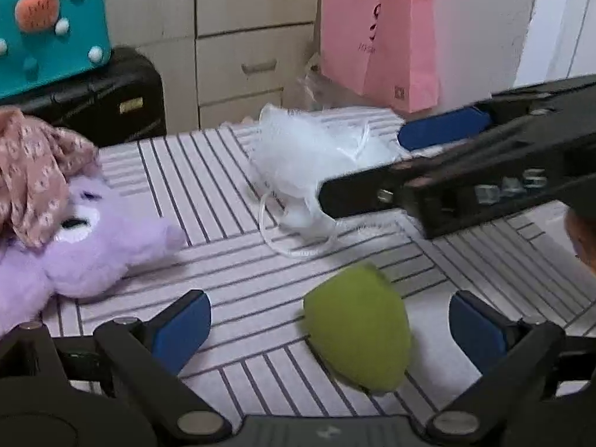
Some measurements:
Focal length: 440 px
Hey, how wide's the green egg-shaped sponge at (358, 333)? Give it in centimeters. ~4.2cm
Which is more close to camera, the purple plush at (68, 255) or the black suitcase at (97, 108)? The purple plush
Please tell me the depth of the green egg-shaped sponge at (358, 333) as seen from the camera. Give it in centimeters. ~15.9cm
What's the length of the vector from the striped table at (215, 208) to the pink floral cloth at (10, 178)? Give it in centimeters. ~12.5cm
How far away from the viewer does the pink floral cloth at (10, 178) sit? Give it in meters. ~0.145m
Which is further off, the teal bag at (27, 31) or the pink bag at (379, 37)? The pink bag
